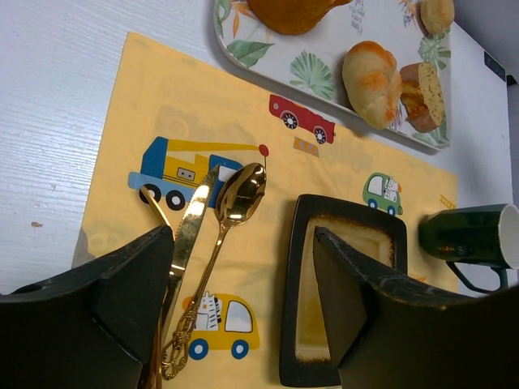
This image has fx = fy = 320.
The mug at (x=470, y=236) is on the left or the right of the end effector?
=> From the hand's current position, the mug at (x=470, y=236) is to the right.
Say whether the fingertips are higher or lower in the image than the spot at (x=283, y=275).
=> In the image, the fingertips appear higher than the spot at (x=283, y=275).
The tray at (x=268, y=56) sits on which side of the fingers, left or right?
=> The tray at (x=268, y=56) lies to the gripper's right.
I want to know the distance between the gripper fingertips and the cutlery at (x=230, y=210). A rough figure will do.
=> The distance from the fingertips to the cutlery at (x=230, y=210) is 145 mm.
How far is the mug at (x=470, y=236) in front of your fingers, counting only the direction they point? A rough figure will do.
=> Projected onto the approach axis, the distance from the fingertips to the mug at (x=470, y=236) comes to 144 mm.
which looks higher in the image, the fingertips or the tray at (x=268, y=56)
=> In the image, the tray at (x=268, y=56) appears higher than the fingertips.
